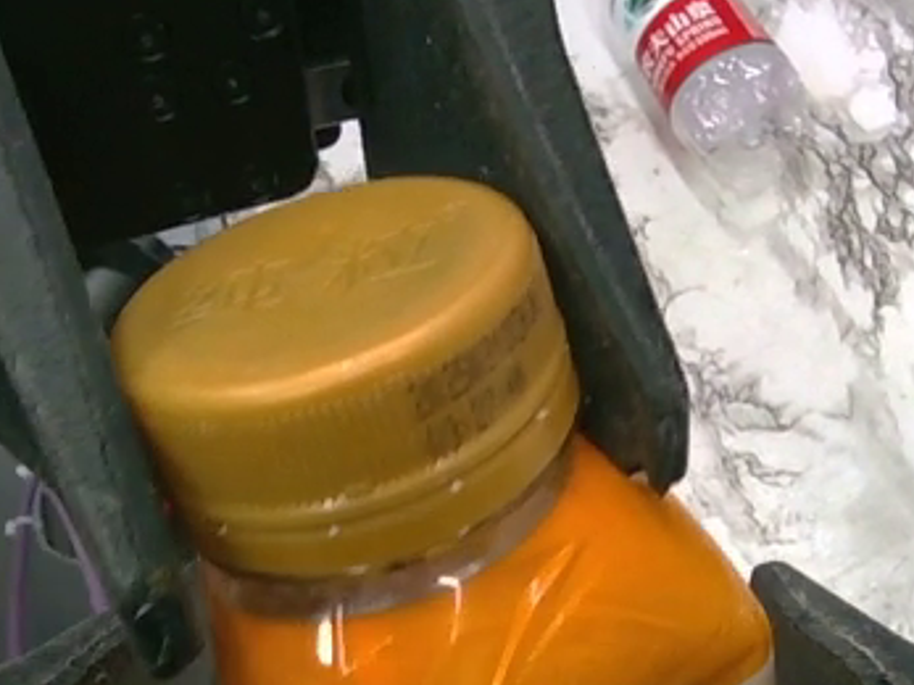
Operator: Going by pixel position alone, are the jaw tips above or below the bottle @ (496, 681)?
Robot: above
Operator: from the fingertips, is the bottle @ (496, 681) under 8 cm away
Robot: yes
